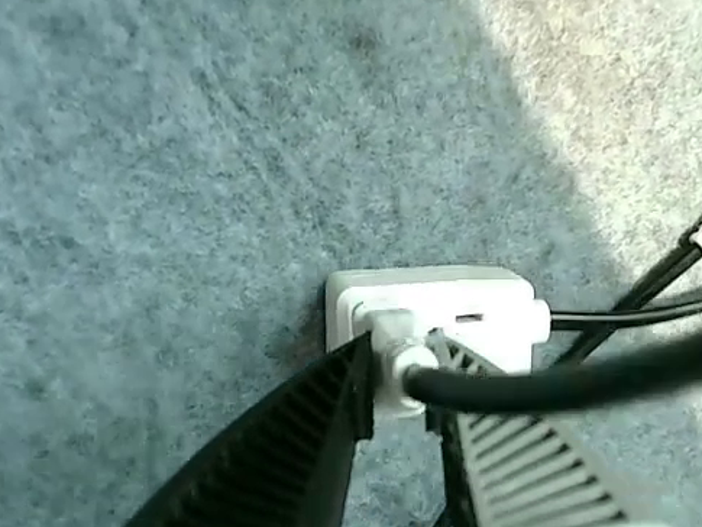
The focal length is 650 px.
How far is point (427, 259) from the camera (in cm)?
15.5
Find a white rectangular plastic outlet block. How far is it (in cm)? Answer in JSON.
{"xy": [484, 306], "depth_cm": 14.6}
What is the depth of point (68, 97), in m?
0.127
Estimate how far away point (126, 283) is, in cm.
14.0
